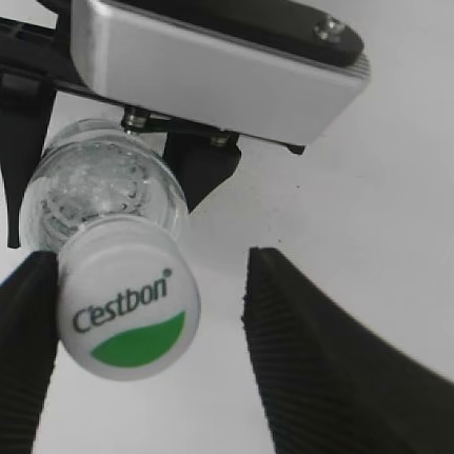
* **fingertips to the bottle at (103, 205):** 0.053 meters.
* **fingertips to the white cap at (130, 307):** 0.007 meters.
